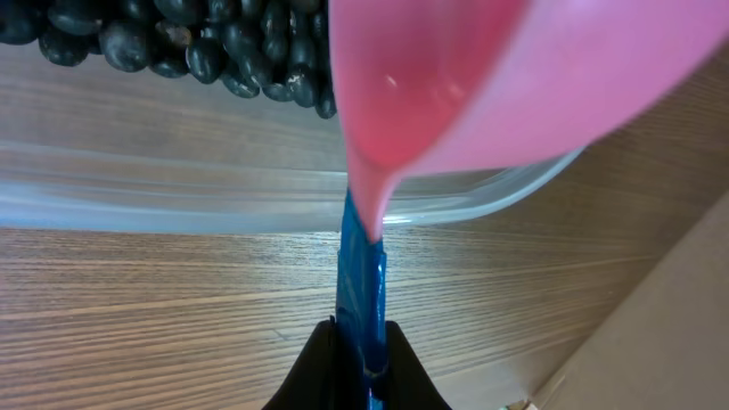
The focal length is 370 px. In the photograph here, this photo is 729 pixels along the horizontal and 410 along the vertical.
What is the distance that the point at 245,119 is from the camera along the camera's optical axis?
0.137 m

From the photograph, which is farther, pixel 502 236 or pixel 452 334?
pixel 452 334

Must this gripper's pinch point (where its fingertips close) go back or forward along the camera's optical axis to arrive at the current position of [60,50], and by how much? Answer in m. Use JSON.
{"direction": "back", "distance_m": 0.020}

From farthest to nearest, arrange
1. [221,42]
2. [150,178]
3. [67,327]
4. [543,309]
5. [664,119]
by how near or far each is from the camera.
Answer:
[543,309] → [664,119] → [67,327] → [150,178] → [221,42]

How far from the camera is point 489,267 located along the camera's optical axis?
269 mm

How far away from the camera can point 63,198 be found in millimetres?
127

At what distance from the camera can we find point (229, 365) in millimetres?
217

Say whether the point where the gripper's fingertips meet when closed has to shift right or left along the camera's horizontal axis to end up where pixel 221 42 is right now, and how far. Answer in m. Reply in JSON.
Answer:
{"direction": "left", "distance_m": 0.035}

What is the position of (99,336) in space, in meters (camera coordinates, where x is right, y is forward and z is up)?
(-0.120, 0.167, -0.061)

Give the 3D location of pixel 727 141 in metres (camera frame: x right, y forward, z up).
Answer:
(0.306, 0.306, 0.052)

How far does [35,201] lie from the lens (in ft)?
0.407

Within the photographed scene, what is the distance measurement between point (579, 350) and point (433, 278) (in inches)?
14.91

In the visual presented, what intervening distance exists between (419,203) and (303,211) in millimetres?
66

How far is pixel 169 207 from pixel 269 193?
39mm

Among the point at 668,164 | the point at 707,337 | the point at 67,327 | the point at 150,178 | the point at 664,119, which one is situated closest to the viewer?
the point at 150,178

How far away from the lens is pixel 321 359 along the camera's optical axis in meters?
0.072

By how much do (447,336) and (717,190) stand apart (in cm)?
31.1

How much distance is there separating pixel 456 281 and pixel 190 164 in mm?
194

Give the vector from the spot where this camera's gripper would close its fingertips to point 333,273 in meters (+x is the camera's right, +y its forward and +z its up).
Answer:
(-0.015, 0.111, -0.004)

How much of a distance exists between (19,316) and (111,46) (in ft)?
0.435

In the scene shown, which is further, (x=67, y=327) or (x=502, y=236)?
(x=502, y=236)

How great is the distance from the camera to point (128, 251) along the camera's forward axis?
148mm

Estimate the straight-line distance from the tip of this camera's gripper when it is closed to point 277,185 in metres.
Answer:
0.085

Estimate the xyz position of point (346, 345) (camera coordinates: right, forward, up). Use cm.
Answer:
(-0.3, 8.2, -3.1)

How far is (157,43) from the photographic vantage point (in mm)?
85

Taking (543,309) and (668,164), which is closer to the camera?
(668,164)

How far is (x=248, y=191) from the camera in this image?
0.508 feet
